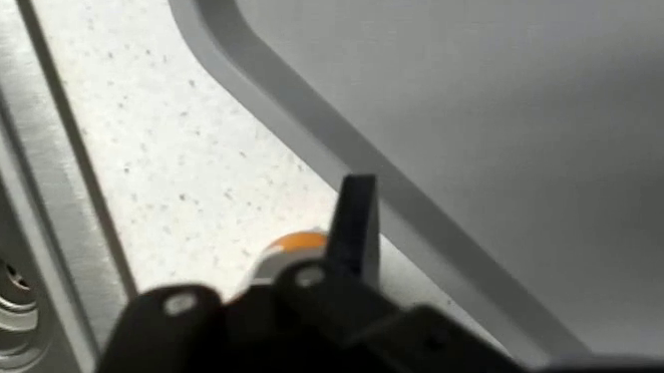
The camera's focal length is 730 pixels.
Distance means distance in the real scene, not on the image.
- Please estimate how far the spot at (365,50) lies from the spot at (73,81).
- The distance of the spot at (365,50) from the spot at (73,81) is about 13.1 cm.
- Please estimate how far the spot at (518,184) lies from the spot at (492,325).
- The distance of the spot at (518,184) from the spot at (492,325) is about 6.1 cm.
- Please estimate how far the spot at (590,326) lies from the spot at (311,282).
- The distance of the spot at (590,326) from the spot at (311,282) is about 23.4 cm.
